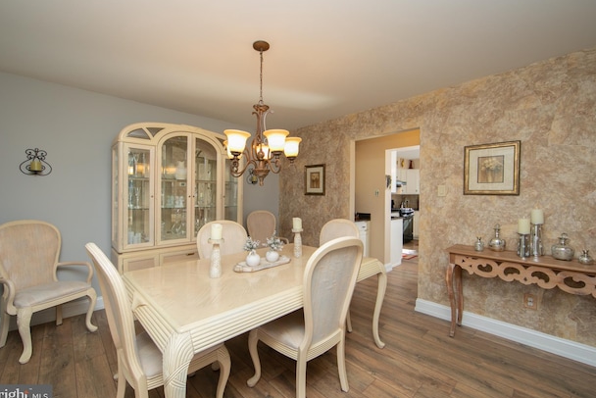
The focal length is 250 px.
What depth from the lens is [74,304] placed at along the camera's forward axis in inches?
104

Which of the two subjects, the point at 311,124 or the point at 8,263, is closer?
the point at 8,263

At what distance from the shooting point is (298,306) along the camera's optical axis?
144 cm

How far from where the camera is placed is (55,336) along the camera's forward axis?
2.24 m

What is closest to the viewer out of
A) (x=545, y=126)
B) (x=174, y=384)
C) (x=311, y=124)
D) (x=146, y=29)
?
(x=174, y=384)

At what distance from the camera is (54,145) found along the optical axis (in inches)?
99.8

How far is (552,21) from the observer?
1584 millimetres

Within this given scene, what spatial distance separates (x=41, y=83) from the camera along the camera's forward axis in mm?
2449

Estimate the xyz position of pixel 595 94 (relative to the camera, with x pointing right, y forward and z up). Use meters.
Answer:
(2.24, 1.89, 0.79)

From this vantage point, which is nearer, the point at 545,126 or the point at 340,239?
the point at 340,239

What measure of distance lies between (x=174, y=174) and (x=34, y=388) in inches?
79.5

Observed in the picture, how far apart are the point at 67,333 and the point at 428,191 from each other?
378 cm

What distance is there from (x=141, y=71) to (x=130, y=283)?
1.83 m

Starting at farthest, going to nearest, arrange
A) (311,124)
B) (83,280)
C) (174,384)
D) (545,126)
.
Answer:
(311,124)
(83,280)
(545,126)
(174,384)

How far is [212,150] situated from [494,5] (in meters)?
2.84

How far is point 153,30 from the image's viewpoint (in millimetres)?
1676

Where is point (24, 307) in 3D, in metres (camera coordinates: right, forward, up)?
(-2.12, 1.96, -0.84)

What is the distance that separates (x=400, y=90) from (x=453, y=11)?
1157 millimetres

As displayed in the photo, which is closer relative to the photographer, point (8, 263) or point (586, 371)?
point (586, 371)

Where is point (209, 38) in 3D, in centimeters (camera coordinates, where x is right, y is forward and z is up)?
(-62, 177, 113)

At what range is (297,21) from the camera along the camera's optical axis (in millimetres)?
1583

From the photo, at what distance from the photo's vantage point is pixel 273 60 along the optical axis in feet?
6.70

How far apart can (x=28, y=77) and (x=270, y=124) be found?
2565 millimetres
